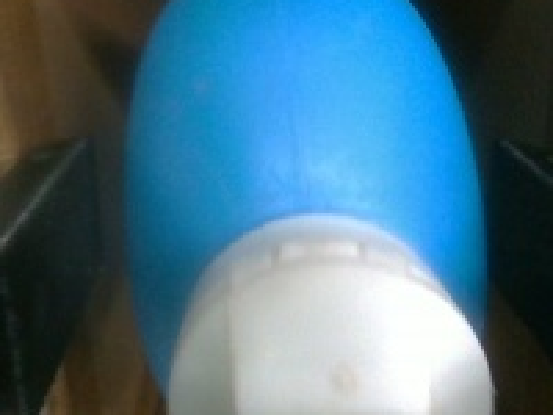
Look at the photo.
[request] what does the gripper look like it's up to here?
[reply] It seems to be lining up to grasp a bottle.
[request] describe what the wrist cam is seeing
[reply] A close-up, slightly blurry view of a blue bottle with a white cap pointing toward the camera, with dark gripper fingers on the left and right and a brownish surface behind.
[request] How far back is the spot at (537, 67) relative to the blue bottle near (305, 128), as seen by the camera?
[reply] 1.0 inches.
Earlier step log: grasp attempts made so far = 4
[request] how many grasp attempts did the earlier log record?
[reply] 4 attempts
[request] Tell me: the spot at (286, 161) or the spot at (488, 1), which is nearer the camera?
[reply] The spot at (286, 161).
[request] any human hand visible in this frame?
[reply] No, none visible.
